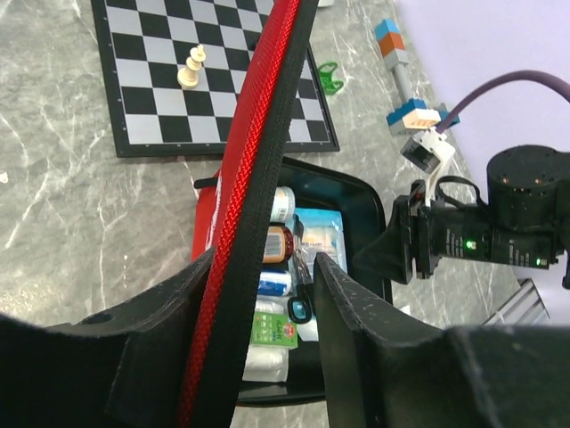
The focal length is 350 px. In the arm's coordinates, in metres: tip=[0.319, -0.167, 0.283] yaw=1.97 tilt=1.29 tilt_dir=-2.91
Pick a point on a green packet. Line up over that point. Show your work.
Green packet: pixel (272, 329)
Where the gripper would land: (153, 309)
Gap right in the picture: about 0.122 m
Gap up in the picture: about -0.017 m
Picture right, in the arm's axes = (cos(yaw), sin(yaw)) = (cos(1.97), sin(1.97)) = (-0.389, 0.921)
Picture up, in the arm's axes = (-sin(yaw), cos(yaw)) = (-0.921, -0.389)
Move = gap right * picture right + gap up * picture up = 0.122 * (-0.389, 0.921) + (-0.017) * (-0.921, -0.389) = (-0.032, 0.119) m
Target = tip + move = (0.319, -0.167) + (-0.032, 0.119) = (0.287, -0.048) m
Distance to move = sqrt((-0.032)^2 + 0.119^2) = 0.123 m
Lined up already (within 0.02 m)? 0.123 >= 0.02, so no
